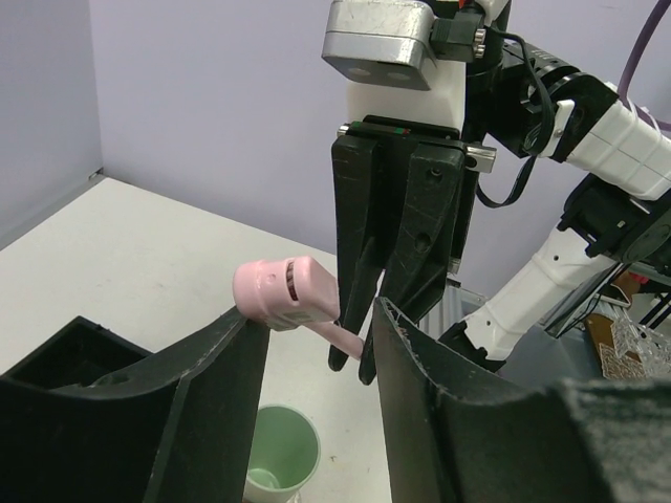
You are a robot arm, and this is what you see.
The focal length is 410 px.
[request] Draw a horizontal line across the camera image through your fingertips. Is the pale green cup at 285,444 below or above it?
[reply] below
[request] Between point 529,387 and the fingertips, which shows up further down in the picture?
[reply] point 529,387
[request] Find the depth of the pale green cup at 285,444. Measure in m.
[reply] 0.47
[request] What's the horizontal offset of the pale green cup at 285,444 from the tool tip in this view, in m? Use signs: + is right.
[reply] -0.05
